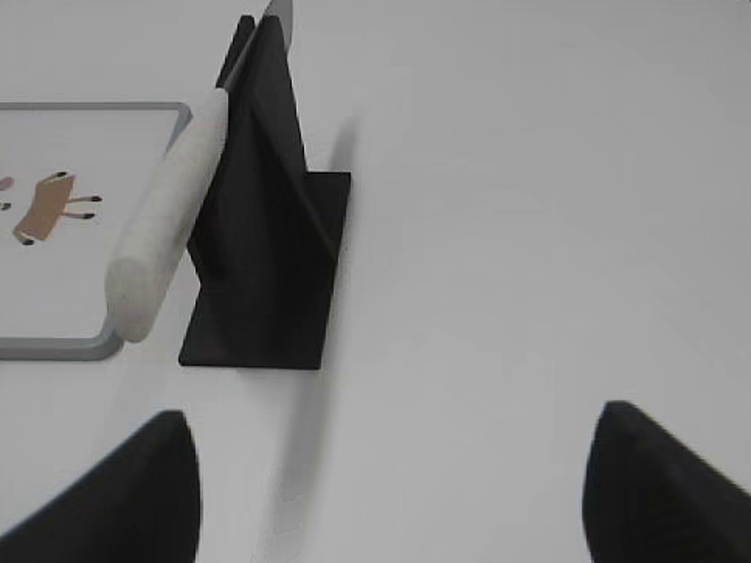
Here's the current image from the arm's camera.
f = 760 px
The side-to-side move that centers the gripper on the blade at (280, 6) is 61 mm to the left.
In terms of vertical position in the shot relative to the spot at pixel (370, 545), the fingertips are further up.
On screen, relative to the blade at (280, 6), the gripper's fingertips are lower.
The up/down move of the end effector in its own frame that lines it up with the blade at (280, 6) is 50 mm up.
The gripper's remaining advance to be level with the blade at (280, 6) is 384 mm.
